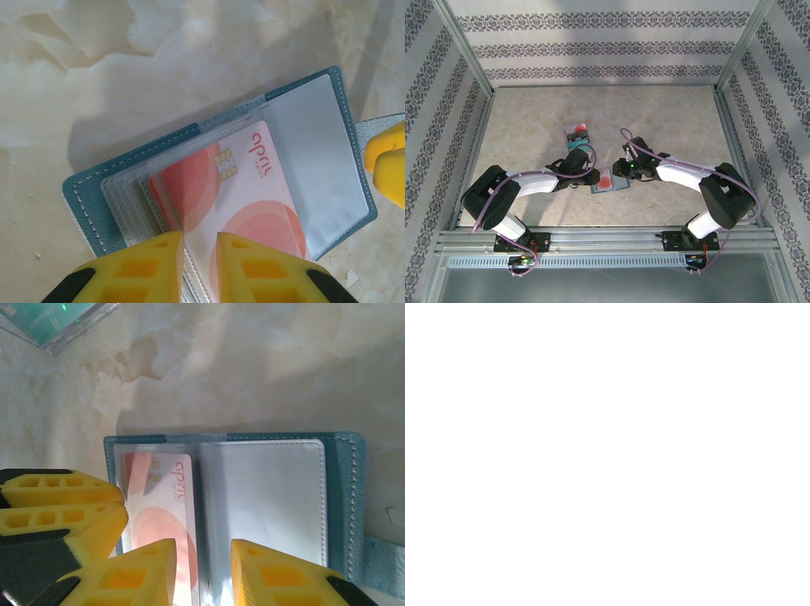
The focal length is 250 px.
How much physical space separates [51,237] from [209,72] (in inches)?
3.74

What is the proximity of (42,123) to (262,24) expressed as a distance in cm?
11.9

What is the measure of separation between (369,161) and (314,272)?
0.079m

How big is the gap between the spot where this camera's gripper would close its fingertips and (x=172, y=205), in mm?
18

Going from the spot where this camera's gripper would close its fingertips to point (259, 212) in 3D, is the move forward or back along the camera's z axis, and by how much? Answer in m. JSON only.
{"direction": "forward", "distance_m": 0.018}

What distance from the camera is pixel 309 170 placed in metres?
0.138

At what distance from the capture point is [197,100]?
11.5cm

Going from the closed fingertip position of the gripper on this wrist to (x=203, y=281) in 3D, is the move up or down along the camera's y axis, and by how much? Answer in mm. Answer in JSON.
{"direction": "down", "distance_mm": 17}

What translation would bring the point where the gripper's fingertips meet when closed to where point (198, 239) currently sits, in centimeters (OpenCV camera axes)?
(-0.1, 0.0, 0.5)

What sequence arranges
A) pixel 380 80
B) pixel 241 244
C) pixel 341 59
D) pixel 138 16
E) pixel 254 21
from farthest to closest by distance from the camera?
pixel 380 80
pixel 341 59
pixel 254 21
pixel 138 16
pixel 241 244

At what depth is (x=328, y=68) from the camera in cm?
15.1

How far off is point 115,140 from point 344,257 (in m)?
0.169

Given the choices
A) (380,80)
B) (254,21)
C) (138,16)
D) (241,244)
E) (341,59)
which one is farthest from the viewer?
(380,80)

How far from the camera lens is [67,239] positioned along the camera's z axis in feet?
0.291

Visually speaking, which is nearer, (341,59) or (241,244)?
(241,244)

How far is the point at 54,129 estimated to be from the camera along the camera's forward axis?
3.43 inches

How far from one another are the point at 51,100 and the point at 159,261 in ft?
0.217

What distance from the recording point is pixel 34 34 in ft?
0.278

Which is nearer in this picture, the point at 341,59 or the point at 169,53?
the point at 169,53

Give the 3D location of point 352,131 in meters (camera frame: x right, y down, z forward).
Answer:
(0.099, -0.015, 0.158)

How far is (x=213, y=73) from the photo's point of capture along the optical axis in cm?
12.0

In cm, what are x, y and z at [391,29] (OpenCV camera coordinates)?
(16.2, -10.4, 20.7)

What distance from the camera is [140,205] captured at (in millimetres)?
92

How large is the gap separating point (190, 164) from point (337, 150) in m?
0.101

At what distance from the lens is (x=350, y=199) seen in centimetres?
15.2

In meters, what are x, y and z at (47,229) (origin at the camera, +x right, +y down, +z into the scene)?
(-0.052, 0.026, 0.086)

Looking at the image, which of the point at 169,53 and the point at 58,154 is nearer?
the point at 58,154
